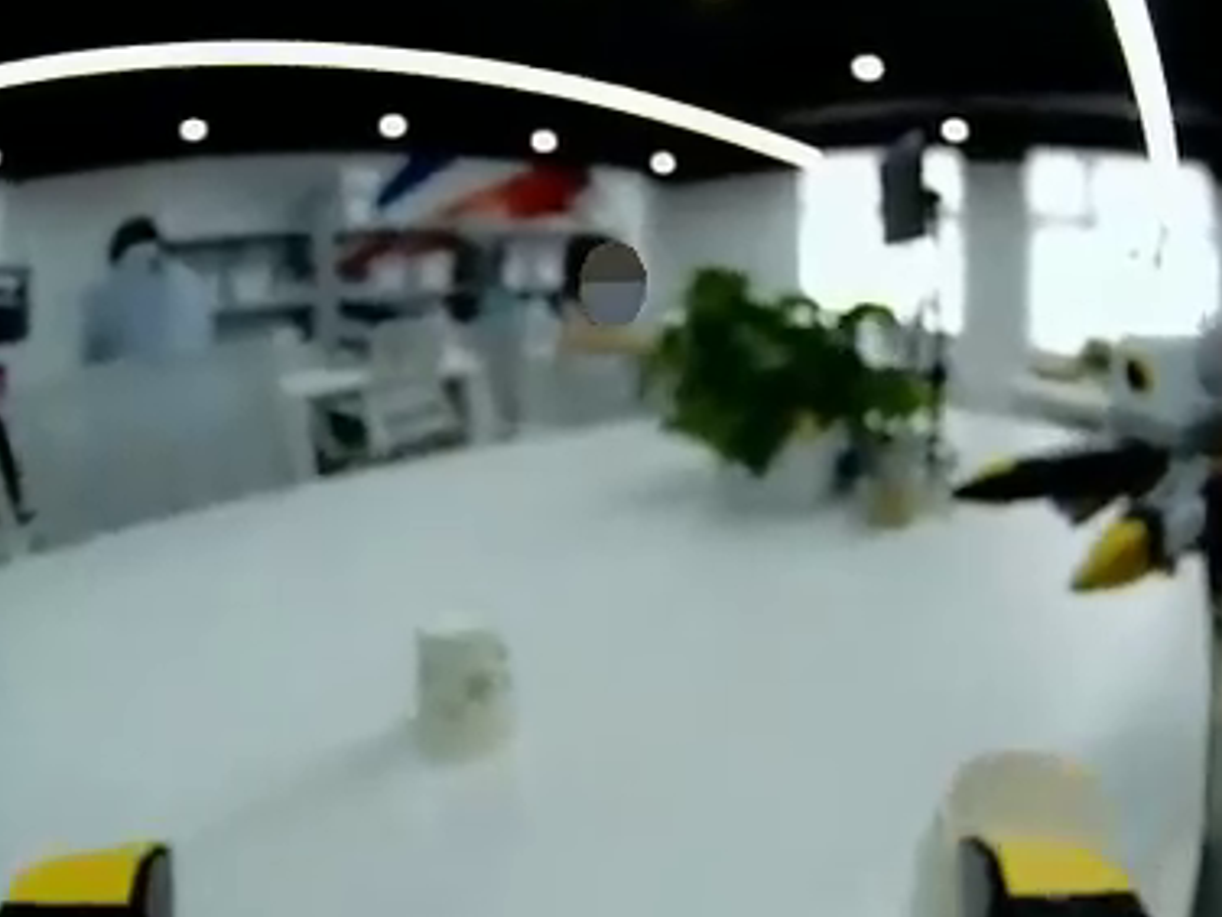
Which of the cup or the plant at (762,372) does not have the other one to its left, from the camera's view?
the cup
Using a heat-style depth colormap where near is light and far is dark, would the plant or the cup be the darker patch? Answer the plant or the cup.
the plant
Putting the plant and the cup in a lunchbox without changing their sideways order in the image, on which side does the plant end up: right or left?
right
Would the plant lead if the plant and the cup got reeled in toward the camera together?
no
